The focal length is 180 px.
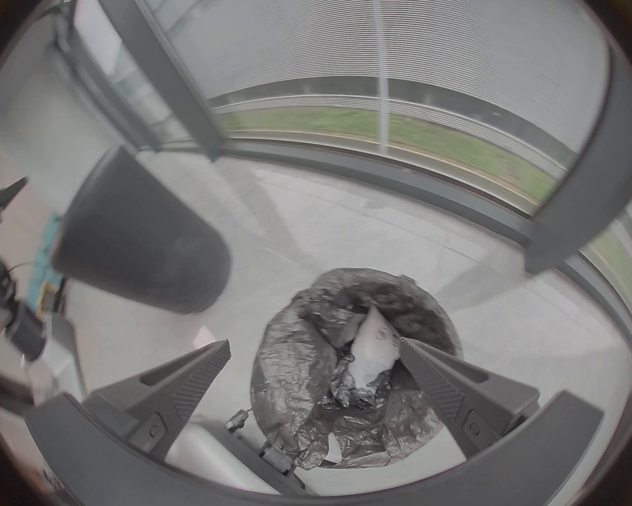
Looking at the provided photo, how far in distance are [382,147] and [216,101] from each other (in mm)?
795

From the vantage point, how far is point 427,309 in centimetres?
18.5

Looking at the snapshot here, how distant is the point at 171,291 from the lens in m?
0.359

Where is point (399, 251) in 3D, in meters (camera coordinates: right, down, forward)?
(0.225, -0.005, 0.463)

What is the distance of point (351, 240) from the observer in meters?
0.505

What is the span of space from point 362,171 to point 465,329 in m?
0.536

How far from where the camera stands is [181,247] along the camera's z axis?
0.353 meters

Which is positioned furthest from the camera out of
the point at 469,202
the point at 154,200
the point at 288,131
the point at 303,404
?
the point at 288,131

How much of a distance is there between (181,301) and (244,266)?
211 mm

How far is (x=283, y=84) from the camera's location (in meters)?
0.465

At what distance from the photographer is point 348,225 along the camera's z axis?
526mm

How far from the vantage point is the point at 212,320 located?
1.603ft

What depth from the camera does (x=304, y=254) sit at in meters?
0.515

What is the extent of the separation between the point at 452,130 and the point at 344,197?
0.373 m

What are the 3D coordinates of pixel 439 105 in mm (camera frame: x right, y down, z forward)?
(307, -359, 316)

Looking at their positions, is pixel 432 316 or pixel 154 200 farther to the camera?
pixel 154 200

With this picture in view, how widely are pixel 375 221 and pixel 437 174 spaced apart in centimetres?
25.6

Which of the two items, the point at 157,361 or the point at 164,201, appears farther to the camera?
the point at 157,361

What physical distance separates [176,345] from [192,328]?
10.3cm

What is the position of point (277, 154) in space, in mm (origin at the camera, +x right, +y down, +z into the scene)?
(-160, -414, 698)

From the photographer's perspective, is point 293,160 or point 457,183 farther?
point 293,160

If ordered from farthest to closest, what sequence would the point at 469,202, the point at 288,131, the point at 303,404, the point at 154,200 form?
the point at 288,131
the point at 469,202
the point at 154,200
the point at 303,404

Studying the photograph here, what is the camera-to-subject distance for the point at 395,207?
52.1 centimetres
